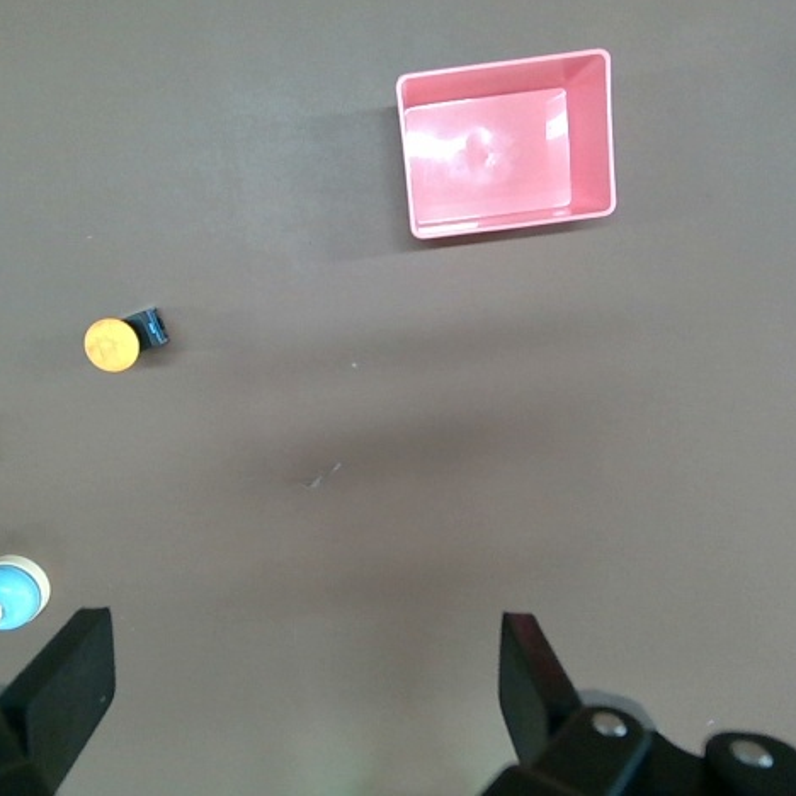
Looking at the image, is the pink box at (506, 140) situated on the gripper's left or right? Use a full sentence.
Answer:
To reach the pink box at (506, 140), the hand has to go right.
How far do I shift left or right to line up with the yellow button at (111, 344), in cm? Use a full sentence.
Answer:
The sideways correction needed to align the end effector with the yellow button at (111, 344) is 16.1 cm left.
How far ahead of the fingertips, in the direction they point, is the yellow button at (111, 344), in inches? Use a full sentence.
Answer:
The remaining forward travel before the fingers are even with the yellow button at (111, 344) is 12.4 in.
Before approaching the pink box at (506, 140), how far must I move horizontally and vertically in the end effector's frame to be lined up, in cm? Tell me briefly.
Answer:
The gripper should go 13.1 cm right and 21.3 cm up.
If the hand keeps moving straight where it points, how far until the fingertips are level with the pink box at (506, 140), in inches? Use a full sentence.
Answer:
Along where the gripper points, the separation between its tips and the pink box at (506, 140) is 14.7 in.
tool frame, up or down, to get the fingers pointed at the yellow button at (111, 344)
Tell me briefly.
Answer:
Go up.
